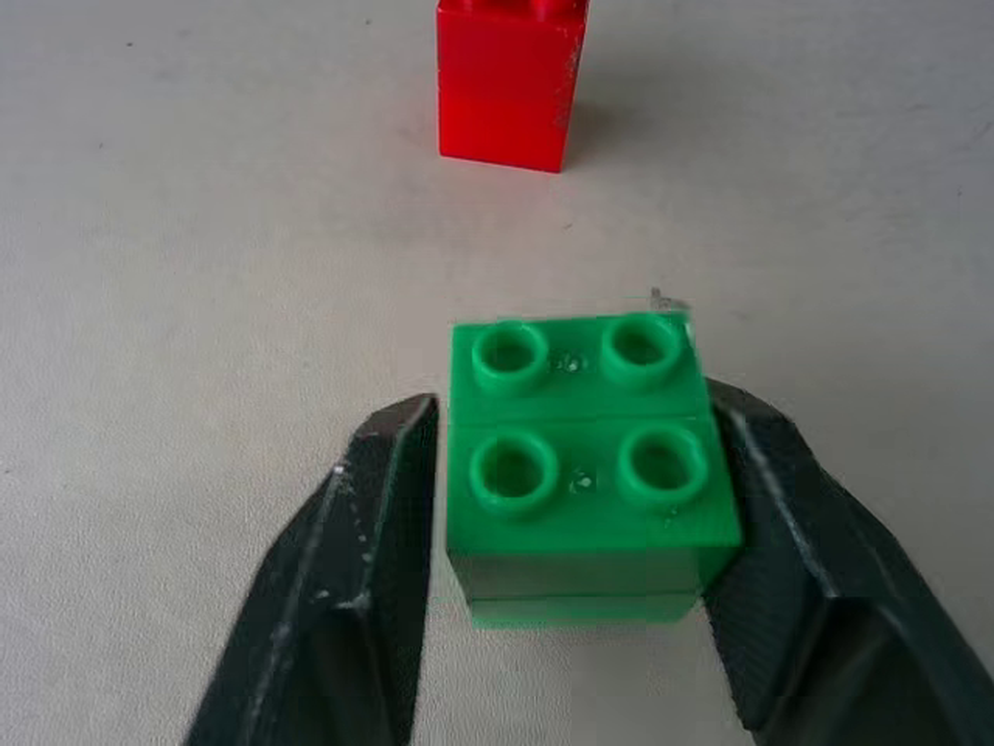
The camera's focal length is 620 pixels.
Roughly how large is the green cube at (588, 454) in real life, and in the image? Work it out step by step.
Physical size ≈ 4.4 cm
Edge pixels: (581, 319), (598, 620)
Size in pixels = √((598 - 581)² + (620 - 319)²) = 301 px
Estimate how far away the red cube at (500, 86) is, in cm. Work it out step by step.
Physical size ≈ 3.2 cm
Edge pixels: (438, 86), (573, 86)
Size in pixels = 573 - 438 = 135 px
Distance from the camera = focal length · physical size / size in pixels = 620 · 3.2 / 135 = 14.7 cm
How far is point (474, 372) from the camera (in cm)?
8.3
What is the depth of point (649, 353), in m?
0.08
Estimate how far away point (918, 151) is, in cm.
15.8
